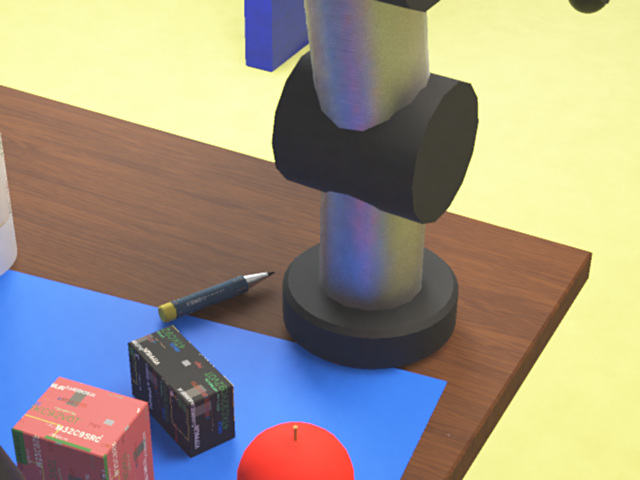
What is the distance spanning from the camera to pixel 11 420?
2.850ft

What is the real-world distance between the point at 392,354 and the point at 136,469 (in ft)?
0.73

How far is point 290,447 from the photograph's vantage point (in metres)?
0.76

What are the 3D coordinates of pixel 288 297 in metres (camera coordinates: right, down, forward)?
(-0.023, 0.042, 0.933)

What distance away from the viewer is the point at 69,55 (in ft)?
9.67

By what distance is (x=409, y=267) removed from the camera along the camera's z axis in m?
0.91

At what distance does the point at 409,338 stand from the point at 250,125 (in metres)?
1.81

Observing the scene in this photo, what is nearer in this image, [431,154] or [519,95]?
[431,154]

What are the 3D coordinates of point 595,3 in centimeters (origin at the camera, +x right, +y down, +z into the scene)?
(25.2, -21.6, 118.1)

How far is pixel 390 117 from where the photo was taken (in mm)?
825

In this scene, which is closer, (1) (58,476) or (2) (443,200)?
(1) (58,476)

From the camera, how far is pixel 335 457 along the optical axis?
759 mm

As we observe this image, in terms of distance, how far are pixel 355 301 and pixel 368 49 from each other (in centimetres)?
20.5

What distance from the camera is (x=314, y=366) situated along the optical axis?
0.92 meters

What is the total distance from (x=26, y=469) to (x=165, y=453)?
116 millimetres

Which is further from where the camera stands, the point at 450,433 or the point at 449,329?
the point at 449,329

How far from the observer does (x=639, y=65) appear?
2.94m

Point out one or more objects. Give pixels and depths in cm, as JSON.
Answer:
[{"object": "marker", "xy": [209, 296], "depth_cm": 96.9}]
